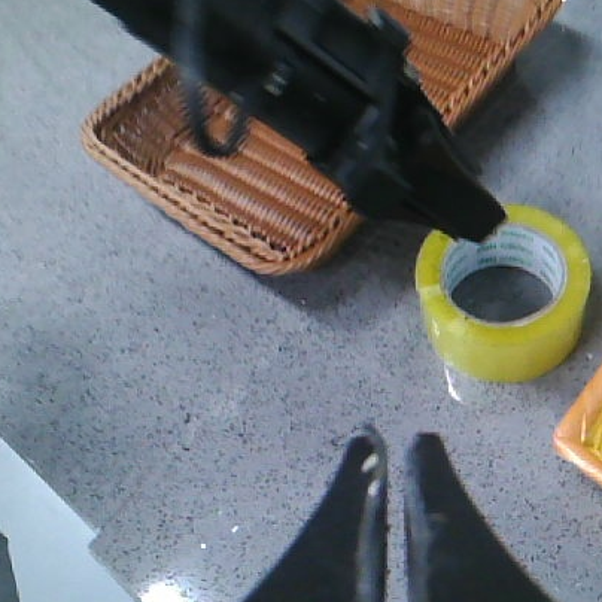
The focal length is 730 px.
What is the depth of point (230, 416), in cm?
48.8
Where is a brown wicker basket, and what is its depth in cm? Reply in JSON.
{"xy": [258, 204], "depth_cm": 57.1}
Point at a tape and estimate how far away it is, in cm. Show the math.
Location: (514, 350)
Endpoints: (426, 325), (589, 267)
Apparent span = sqrt((589 - 426)**2 + (325 - 267)**2) = 173 px
Actual span ~ 10.9 cm
Distance from the camera = focal length * actual span / apparent span = 730 * 10.9 / 173 = 46.0 cm
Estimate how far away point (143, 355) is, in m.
0.524
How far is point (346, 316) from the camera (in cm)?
52.0
